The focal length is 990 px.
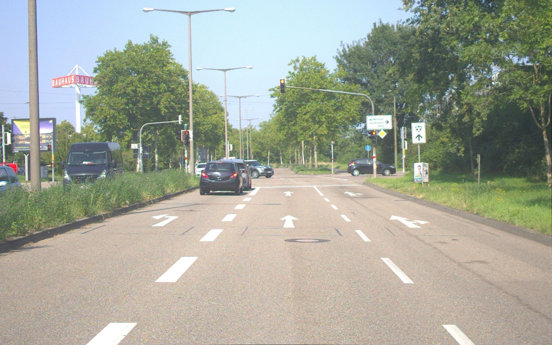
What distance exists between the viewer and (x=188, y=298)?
10695 mm

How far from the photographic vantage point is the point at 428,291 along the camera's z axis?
11.4m

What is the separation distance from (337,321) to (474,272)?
4.35 m

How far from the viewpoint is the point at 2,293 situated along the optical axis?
10919 mm

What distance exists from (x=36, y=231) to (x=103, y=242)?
1242 mm

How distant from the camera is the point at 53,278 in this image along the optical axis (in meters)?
12.3

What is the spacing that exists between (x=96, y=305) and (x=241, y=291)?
1.80 metres

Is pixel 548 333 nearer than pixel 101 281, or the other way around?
pixel 548 333

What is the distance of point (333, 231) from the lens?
20.8 metres

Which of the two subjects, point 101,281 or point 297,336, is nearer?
point 297,336

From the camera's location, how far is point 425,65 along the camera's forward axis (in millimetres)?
46227

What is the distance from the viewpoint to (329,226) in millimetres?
22014

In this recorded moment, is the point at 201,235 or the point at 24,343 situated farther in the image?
the point at 201,235

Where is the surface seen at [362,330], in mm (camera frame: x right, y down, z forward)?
(799, 1441, 8868)

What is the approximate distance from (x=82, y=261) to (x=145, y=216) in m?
10.7

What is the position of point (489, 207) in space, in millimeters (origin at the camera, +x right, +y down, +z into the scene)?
(5466, 961, 25044)

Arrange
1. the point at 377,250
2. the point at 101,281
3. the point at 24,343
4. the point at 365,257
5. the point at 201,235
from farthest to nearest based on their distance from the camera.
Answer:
the point at 201,235 → the point at 377,250 → the point at 365,257 → the point at 101,281 → the point at 24,343

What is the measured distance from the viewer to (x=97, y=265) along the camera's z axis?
1381cm

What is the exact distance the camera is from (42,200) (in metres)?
19.5

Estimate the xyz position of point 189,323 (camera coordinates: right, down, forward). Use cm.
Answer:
(-79, 143, 915)

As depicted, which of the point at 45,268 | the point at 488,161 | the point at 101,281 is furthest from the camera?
the point at 488,161

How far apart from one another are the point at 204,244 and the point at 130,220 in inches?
275

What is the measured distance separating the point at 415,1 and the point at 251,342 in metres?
35.3
